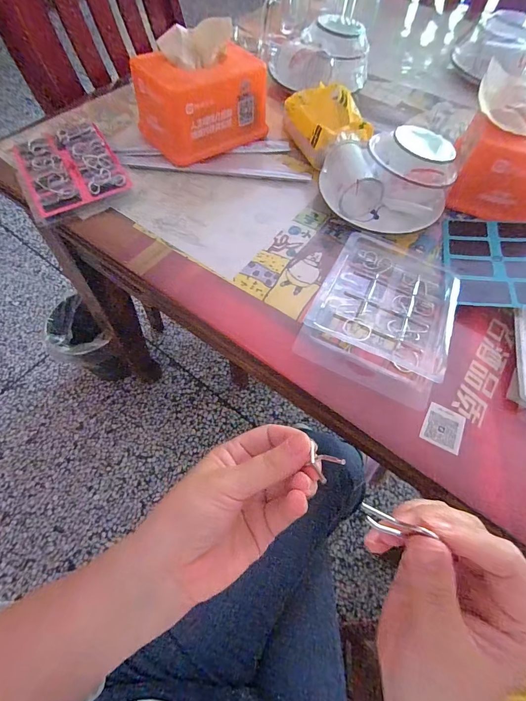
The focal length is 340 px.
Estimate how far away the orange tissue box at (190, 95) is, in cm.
45.0
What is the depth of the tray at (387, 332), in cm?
35.5
